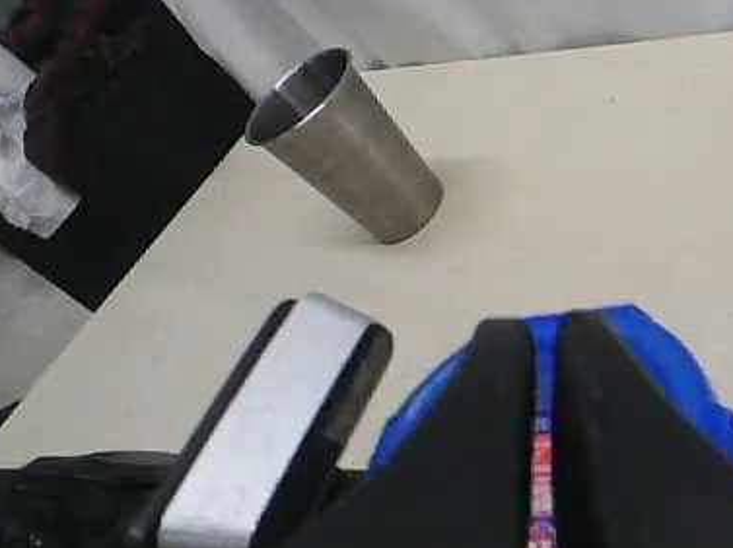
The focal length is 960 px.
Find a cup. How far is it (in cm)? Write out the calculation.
Location: (321, 121)
Endpoints: (284, 78), (399, 239)
Size in the image = sqrt((399 - 284)^2 + (239 - 78)^2) = 198 px
Physical size: about 13.9 cm
Distance = focal length * physical size / size in the image = 960 * 13.9 / 198 = 67.4 cm
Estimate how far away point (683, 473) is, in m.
0.078
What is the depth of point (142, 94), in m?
0.948
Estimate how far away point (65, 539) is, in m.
0.224
